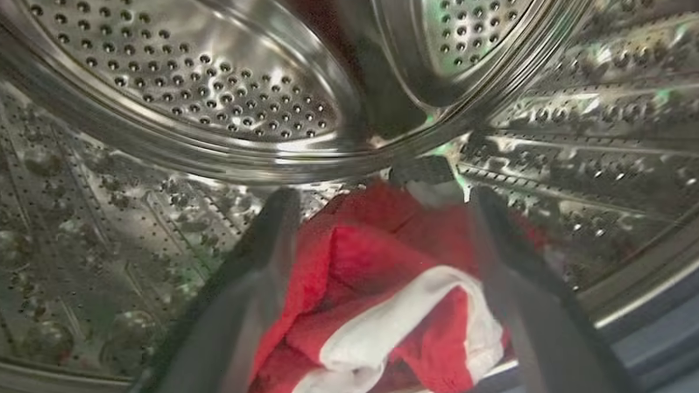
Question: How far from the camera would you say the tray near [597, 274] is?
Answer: not in this picture

Question: So how far away from us is the spot at [420, 287] in this picture?
Answer: approximately 18.0 centimetres

Question: Are the camera and the clothes near [377, 319] less than 10 centimetres apart?
Answer: no

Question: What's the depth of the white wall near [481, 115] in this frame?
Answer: white wall not found

